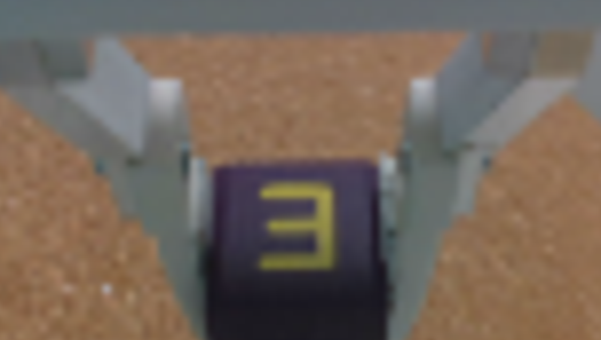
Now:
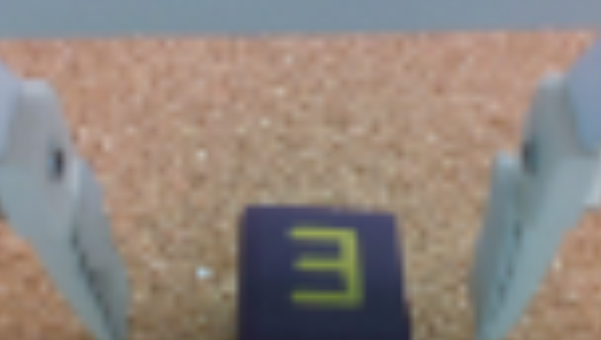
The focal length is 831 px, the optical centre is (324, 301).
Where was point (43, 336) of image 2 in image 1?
out of view
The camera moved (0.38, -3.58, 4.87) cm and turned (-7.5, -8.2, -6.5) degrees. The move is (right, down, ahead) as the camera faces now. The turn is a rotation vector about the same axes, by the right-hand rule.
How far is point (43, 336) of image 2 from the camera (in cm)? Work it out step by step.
Match in image 1: out of view, so can't triangulate
Estimated depth ≈ 19.5 cm
